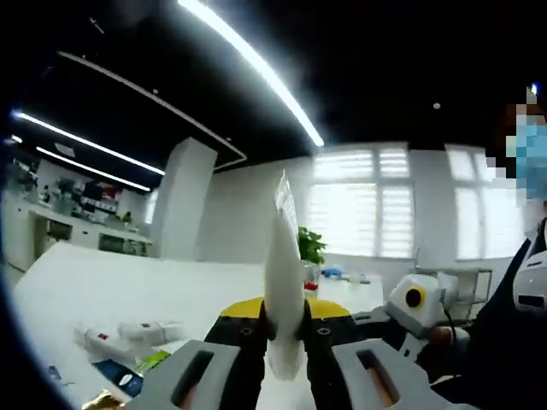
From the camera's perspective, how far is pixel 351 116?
222.8 cm

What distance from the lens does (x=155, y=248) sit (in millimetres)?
2309

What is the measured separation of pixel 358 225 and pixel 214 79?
276.0 centimetres

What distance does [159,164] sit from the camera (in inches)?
147.52

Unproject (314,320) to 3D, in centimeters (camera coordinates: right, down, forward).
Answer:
(1.6, 5.1, 7.7)

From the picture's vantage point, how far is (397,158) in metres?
2.27

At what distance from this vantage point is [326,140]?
110.81 inches

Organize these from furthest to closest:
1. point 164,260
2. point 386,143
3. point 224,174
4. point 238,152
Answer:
point 224,174
point 238,152
point 386,143
point 164,260

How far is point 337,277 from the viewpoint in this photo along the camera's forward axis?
1.26m

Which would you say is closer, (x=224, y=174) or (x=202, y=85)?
(x=202, y=85)

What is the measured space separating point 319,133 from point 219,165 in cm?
251.3

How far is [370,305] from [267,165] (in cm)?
317.2

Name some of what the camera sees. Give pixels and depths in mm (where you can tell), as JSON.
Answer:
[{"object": "blue packet", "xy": [120, 376]}, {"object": "white squeeze tube", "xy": [284, 265], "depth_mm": 86}, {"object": "table", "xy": [128, 282]}]

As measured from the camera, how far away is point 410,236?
1975mm

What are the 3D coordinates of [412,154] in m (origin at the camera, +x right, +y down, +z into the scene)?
(1.998, -0.946, 2.132)

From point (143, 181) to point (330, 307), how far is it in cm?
600.2

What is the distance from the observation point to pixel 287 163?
124.86 inches

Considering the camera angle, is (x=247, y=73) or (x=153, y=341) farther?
(x=247, y=73)
